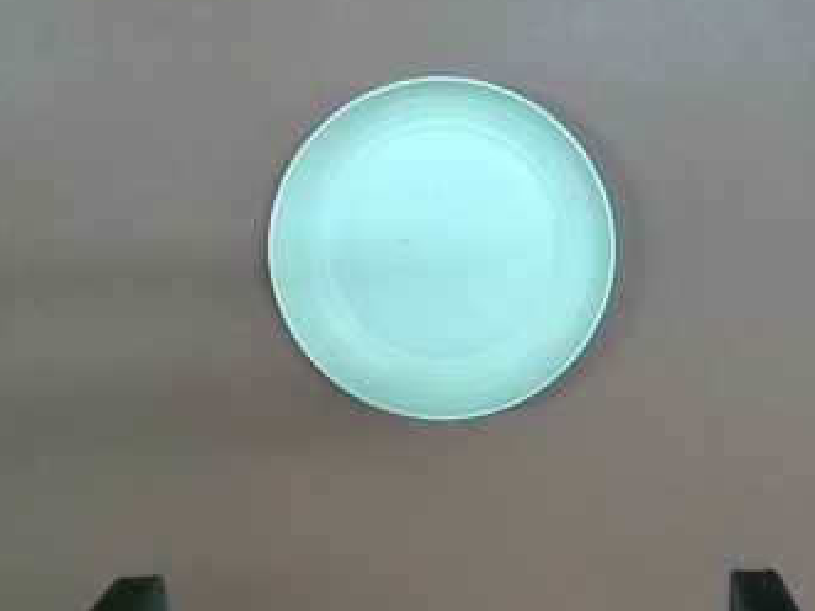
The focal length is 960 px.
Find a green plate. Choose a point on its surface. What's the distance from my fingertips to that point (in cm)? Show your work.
Where the fingertips would meet: pixel (450, 590), depth ≈ 16.4 cm
Green plate: pixel (444, 237), depth ≈ 63.5 cm
Forward = object depth − fingertip depth = 63.5 − 16.4 = 47.1 cm
Right of the fingertips ≈ -3.5 cm
Down from the fingertips ≈ -6.3 cm
Distance = √(forward² + right² + down²) = √(47.1² + (-3.5)² + (-6.3)²) = 47.6 cm
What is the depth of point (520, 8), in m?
0.62
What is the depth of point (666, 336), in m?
0.65
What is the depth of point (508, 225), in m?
0.64
